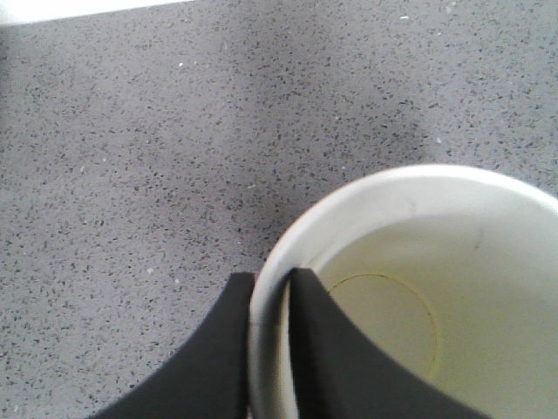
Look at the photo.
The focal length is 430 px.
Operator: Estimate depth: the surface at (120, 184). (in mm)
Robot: Somewhere near 269 mm.
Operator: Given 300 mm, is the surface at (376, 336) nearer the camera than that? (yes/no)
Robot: yes
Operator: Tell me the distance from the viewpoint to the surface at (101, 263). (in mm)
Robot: Looks like 256 mm.
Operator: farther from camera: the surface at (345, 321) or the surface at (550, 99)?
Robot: The surface at (550, 99) is the farther one.
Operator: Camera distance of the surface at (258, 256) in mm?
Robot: Around 243 mm.
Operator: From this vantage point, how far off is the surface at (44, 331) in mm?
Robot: Close to 250 mm.
